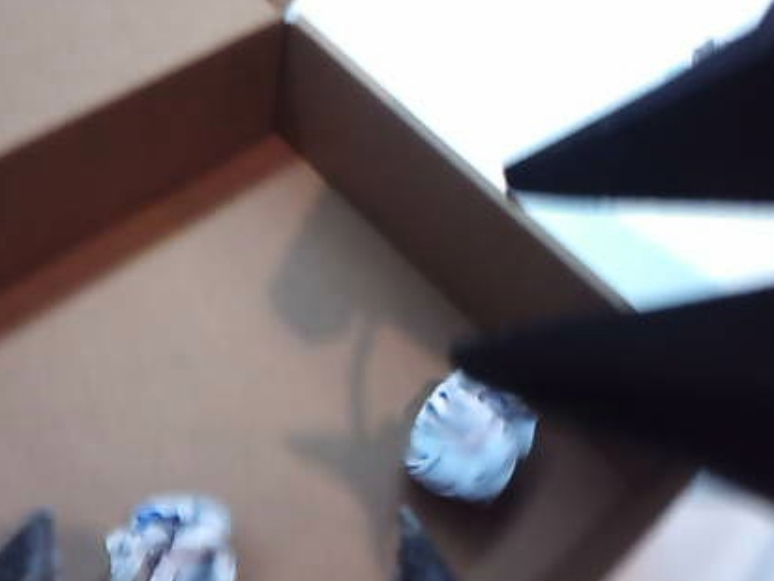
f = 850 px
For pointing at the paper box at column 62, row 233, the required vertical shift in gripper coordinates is down.
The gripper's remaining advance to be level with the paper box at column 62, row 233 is 18.5 cm.
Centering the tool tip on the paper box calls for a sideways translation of 7.6 cm left.
